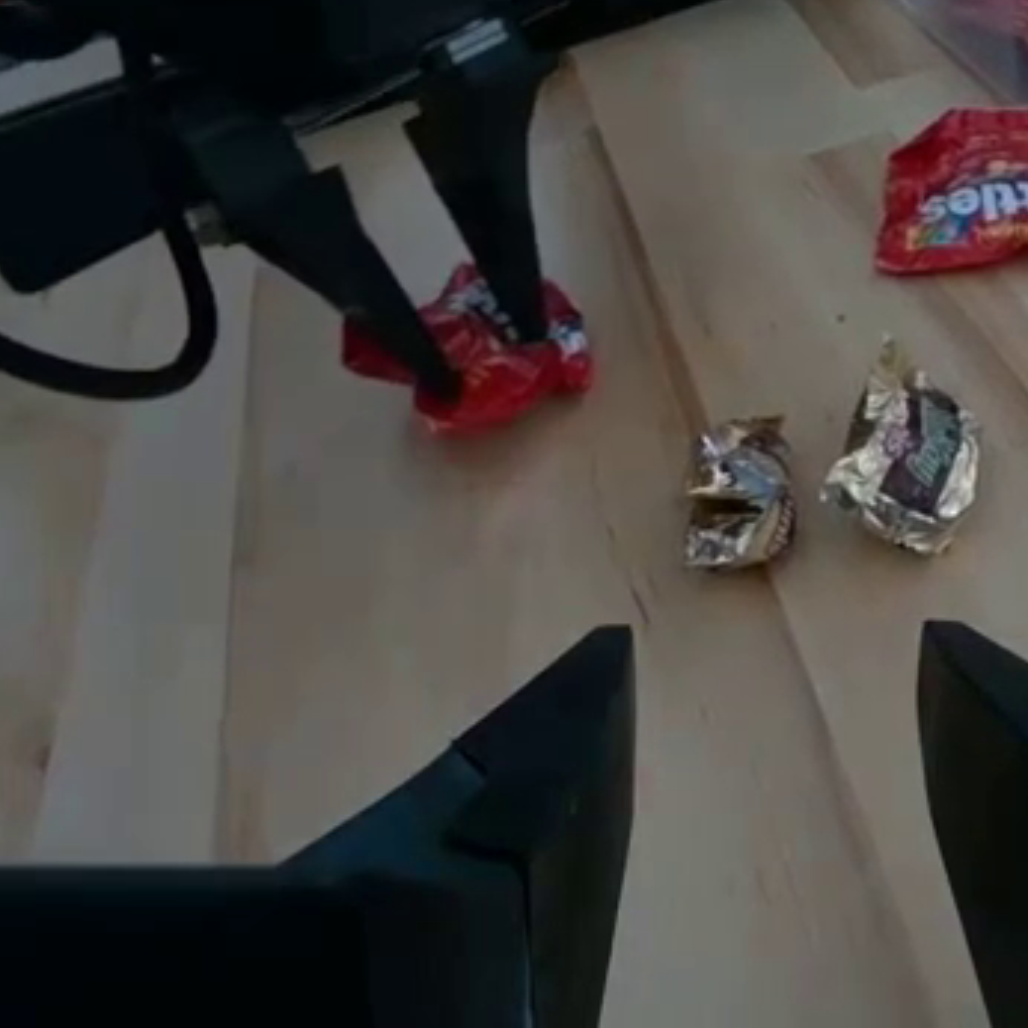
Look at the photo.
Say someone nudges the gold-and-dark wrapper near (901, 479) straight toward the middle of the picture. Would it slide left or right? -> left
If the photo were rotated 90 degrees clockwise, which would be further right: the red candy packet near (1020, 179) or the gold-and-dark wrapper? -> the red candy packet
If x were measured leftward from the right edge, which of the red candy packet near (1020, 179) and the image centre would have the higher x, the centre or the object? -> the centre
